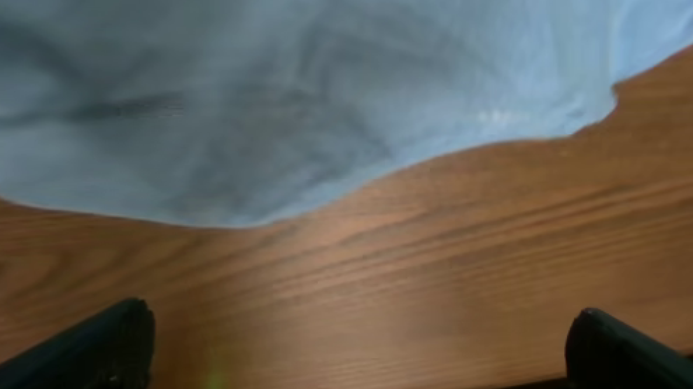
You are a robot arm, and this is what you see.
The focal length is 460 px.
To grasp the blue fabric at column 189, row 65, the jaws have to slide left.
The forward distance from the fingertips along the approach axis to the blue fabric is 101 mm.
